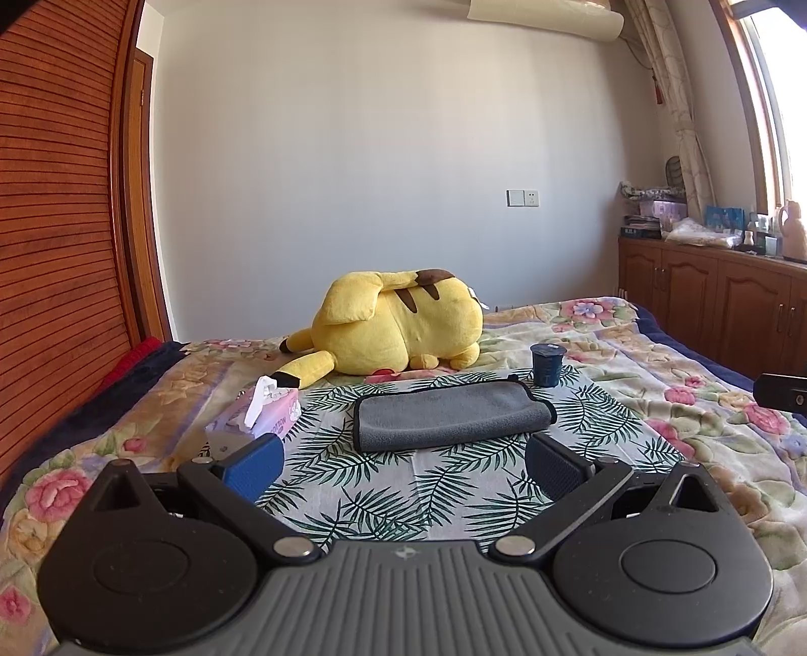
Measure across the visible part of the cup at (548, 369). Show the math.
Physical span ≈ 7.8 cm
Edge pixels: (548, 343), (548, 387)
Span in pixels = 387 − 343 = 44 px
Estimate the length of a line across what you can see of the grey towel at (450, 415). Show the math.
Physical span ≈ 28.2 cm
Edge pixels: (353, 427), (548, 403)
Span in pixels = √((548 − 353)² + (427 − 403)²) = 196 px
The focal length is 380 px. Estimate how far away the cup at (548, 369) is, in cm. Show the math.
Depth = focal length × physical span ÷ span in pixels = 380 × 7.8 ÷ 44 = 67.4 cm
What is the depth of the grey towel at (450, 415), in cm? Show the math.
Depth = focal length × physical span ÷ span in pixels = 380 × 28.2 ÷ 196 = 54.7 cm
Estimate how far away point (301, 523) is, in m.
0.361
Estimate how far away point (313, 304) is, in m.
1.807
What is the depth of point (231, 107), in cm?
144.7
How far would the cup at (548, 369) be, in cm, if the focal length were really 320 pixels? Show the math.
Depth = focal length × physical span ÷ span in pixels = 320 × 7.8 ÷ 44 = 56.7 cm
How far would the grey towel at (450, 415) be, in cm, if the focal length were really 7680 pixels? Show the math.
Depth = focal length × physical span ÷ span in pixels = 7680 × 28.2 ÷ 196 = 1105.0 cm
